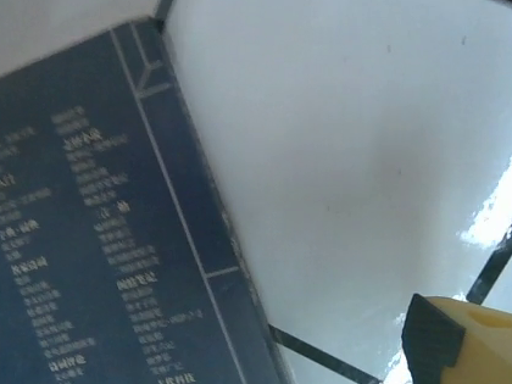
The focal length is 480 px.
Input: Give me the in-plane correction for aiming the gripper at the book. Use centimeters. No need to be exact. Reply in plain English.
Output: The planar move that aligns the end effector with the book is 4 centimeters to the left and 0 centimeters up.
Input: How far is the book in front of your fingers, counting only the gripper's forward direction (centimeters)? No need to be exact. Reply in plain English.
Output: Counting only the direction the gripper points, the book is ahead of the jaw tips by 4 centimeters.
